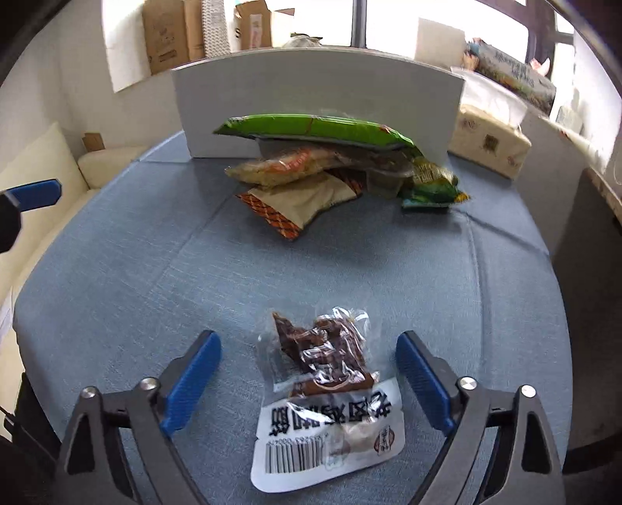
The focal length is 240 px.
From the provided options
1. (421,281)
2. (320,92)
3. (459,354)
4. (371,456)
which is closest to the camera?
(371,456)

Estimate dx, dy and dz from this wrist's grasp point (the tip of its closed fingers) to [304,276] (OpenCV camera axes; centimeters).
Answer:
(-0.2, -3.2, 1.5)

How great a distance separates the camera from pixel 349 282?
5.55 inches

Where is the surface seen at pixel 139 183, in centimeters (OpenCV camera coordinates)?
(-20.0, -10.2, 22.3)

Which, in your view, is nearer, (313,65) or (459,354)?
(459,354)

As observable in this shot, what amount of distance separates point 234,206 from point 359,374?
0.156 m

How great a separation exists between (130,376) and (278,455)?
0.097 m

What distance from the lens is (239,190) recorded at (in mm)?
199

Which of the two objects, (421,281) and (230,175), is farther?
(230,175)

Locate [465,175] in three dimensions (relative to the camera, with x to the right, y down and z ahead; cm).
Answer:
(19.9, -11.7, 23.3)

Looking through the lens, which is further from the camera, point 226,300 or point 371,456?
point 226,300

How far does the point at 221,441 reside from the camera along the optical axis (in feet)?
0.283

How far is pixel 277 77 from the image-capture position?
0.521ft

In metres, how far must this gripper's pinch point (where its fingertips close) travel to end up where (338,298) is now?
0.027

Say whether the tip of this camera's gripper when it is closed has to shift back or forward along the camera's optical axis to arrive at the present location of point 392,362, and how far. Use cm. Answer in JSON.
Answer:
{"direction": "back", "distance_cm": 1.8}

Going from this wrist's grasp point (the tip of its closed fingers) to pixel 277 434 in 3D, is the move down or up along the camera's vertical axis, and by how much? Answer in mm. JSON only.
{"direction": "down", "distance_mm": 29}

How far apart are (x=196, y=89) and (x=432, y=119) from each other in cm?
22.8

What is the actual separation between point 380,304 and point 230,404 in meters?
0.097

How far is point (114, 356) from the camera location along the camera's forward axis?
0.348 feet

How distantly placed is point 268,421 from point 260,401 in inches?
0.59

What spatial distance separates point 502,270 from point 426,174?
0.336 feet

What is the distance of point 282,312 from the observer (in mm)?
129

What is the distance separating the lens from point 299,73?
6.01 inches

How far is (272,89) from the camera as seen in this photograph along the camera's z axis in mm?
168

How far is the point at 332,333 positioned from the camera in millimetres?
108

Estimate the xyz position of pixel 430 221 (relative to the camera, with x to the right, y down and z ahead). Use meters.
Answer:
(0.103, -0.039, 0.176)

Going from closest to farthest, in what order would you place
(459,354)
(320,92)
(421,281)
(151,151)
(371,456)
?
1. (371,456)
2. (459,354)
3. (421,281)
4. (320,92)
5. (151,151)
